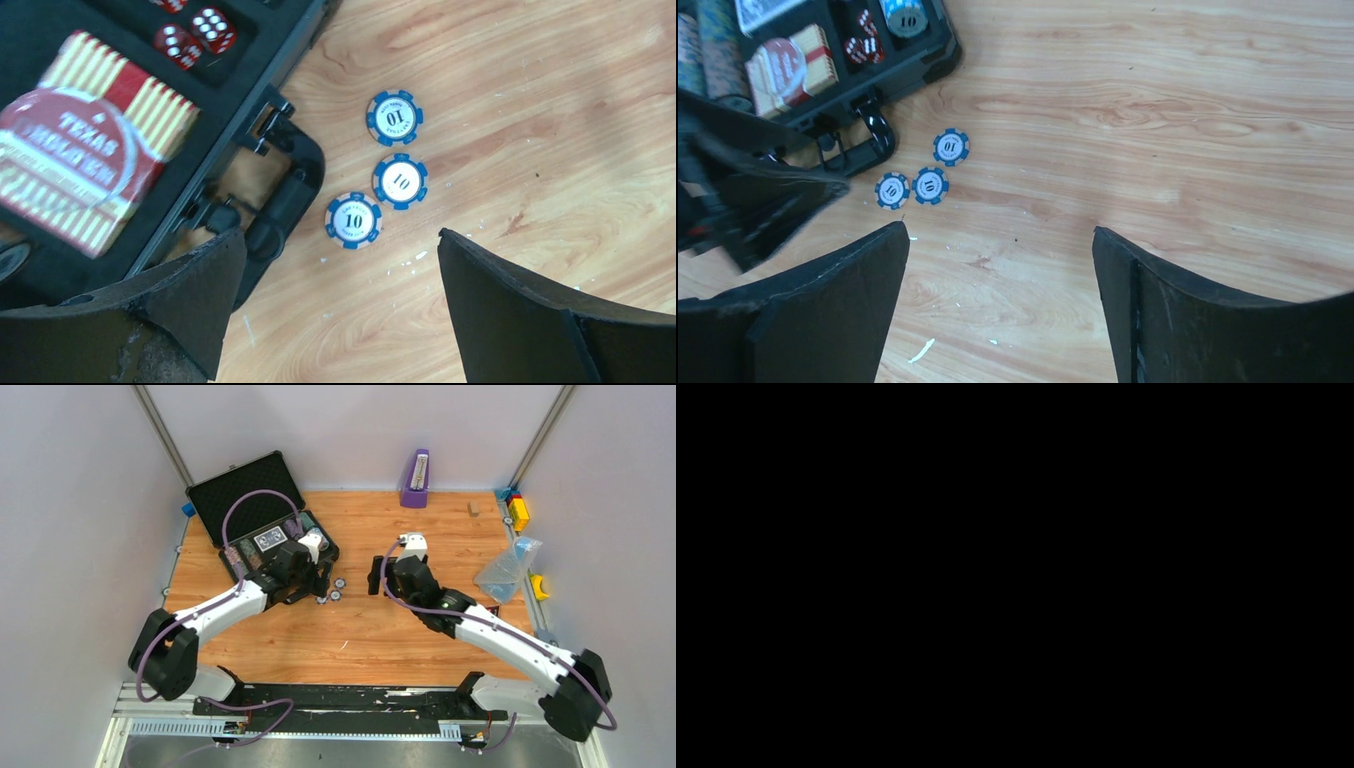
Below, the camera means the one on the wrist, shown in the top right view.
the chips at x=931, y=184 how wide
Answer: Somewhere near 4 cm.
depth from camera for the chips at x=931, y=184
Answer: The camera is 34 cm from the chips at x=931, y=184.
